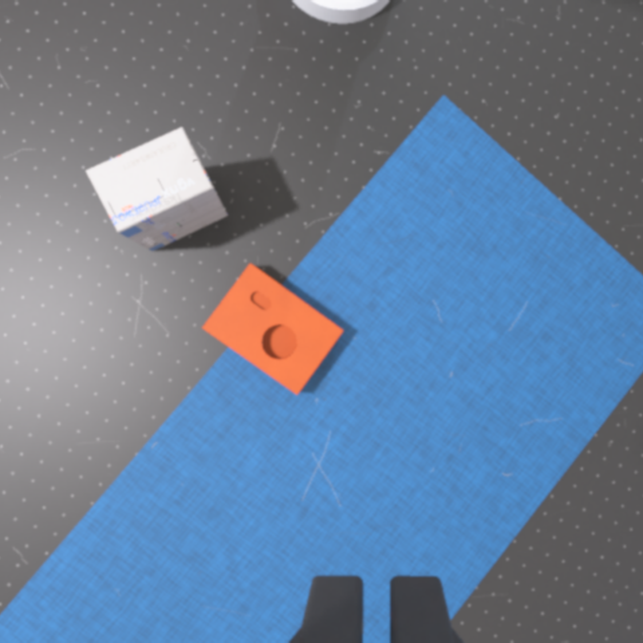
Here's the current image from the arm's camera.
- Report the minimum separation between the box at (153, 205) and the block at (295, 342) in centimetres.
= 4
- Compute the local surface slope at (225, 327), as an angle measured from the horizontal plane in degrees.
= 0
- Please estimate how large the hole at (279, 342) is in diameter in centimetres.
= 2
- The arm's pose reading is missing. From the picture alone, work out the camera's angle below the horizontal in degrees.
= 87
